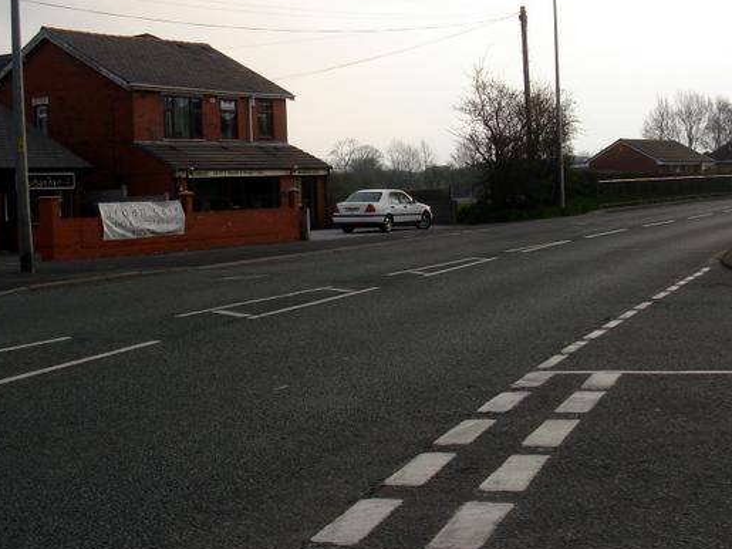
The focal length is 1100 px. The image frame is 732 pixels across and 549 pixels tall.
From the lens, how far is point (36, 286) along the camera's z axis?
21.0 meters

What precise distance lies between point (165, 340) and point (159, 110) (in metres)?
29.6

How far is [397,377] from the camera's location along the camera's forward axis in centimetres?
972

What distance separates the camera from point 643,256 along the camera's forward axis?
79.8 ft

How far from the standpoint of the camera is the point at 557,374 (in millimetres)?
9685

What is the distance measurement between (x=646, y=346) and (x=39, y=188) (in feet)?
95.1

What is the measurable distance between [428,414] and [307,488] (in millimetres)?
2145

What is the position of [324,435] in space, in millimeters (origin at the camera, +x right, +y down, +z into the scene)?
(-278, 1083, 7447)

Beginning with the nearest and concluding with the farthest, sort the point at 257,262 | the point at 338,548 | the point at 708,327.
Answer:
1. the point at 338,548
2. the point at 708,327
3. the point at 257,262

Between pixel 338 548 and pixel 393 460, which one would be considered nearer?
pixel 338 548

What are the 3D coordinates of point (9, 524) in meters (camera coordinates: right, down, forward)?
(-1.80, 1.26, 5.58)

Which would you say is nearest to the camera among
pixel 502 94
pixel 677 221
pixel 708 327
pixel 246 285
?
pixel 708 327

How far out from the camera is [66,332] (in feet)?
44.5

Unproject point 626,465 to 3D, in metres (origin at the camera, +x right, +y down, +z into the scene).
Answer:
(1.50, 1.10, 6.42)

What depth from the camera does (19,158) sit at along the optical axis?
23870 mm

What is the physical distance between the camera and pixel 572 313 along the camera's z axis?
14426mm

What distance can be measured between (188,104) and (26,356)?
3182 cm

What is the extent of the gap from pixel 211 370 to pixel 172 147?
31320 millimetres

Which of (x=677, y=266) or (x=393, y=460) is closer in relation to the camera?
(x=393, y=460)

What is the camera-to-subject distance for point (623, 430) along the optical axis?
7366mm

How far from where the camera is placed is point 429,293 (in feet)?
56.6

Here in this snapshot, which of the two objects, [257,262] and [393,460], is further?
[257,262]

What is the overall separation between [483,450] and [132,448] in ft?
7.44
